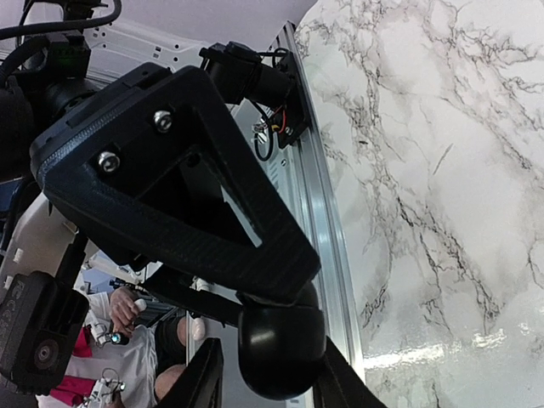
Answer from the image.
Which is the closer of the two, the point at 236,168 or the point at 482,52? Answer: The point at 236,168.
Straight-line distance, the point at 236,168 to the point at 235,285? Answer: Approx. 3.3cm.
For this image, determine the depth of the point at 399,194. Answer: Approx. 22.8cm.
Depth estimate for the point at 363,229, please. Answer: Approx. 25.6cm.
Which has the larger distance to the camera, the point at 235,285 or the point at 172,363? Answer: The point at 172,363.
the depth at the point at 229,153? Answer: Approx. 8.6cm.
